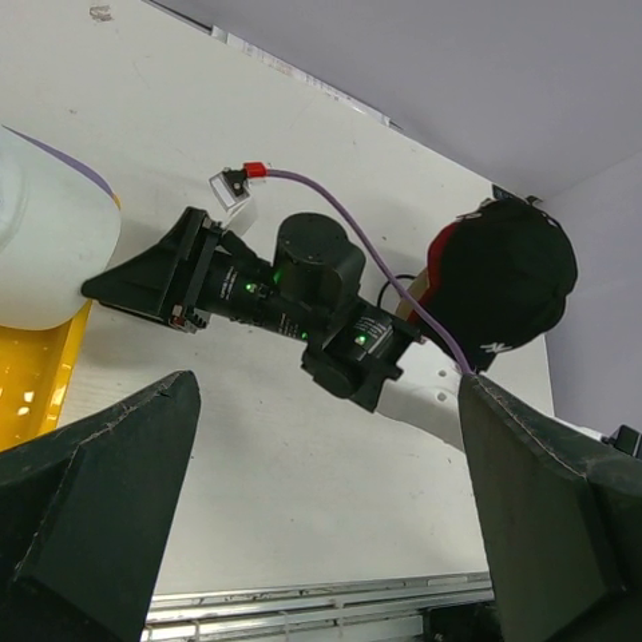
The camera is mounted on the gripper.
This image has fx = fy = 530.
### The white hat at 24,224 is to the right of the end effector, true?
no

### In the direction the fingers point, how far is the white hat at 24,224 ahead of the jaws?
~257 mm

